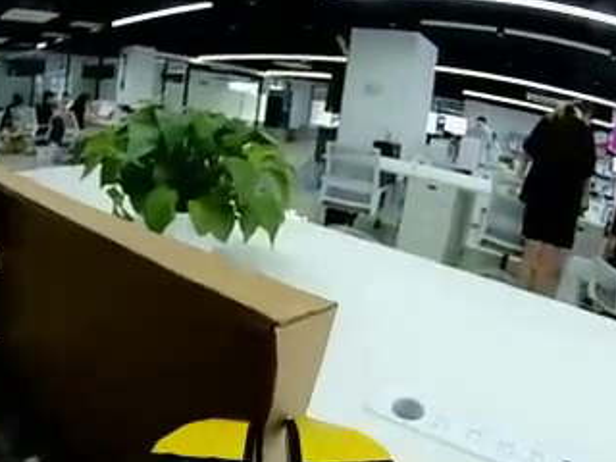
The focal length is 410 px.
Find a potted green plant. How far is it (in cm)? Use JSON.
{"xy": [214, 168], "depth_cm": 61.9}
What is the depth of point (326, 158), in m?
3.35
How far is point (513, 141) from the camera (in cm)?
520.8
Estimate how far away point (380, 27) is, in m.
5.05
